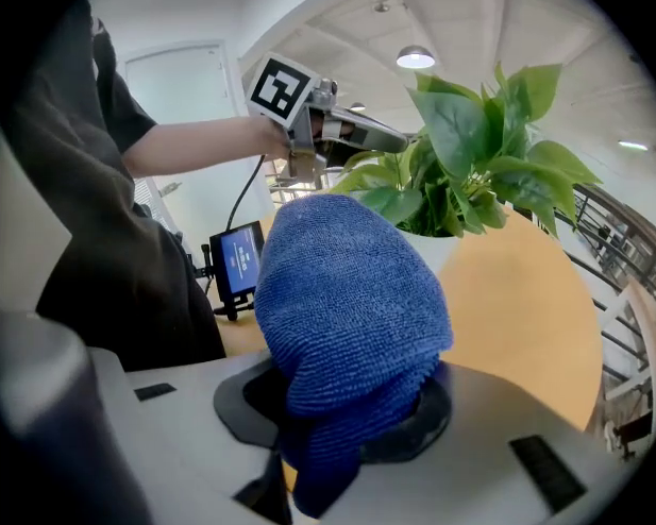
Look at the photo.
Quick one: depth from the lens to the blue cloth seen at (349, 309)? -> about 0.064 m
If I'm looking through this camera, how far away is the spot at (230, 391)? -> about 0.048 m
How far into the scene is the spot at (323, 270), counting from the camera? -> about 0.072 m
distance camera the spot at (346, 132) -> about 0.153 m
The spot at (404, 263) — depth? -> about 0.071 m
